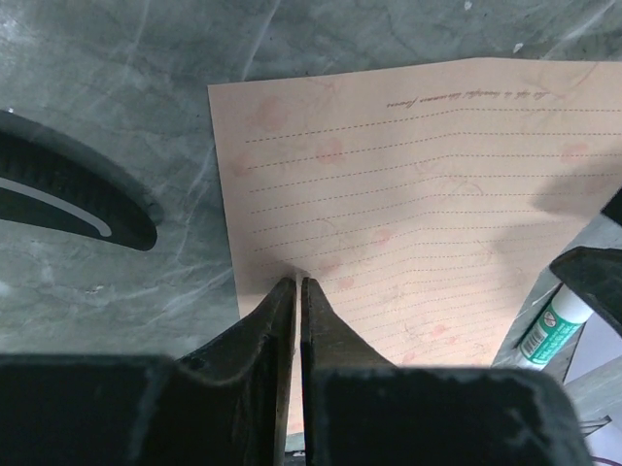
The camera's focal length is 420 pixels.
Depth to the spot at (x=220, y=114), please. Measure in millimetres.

98 mm

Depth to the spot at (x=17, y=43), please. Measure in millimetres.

76 mm

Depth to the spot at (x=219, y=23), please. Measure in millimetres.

85 mm

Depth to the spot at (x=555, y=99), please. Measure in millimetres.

123 mm

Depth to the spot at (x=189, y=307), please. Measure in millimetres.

142 mm

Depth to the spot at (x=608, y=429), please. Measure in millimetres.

723 mm

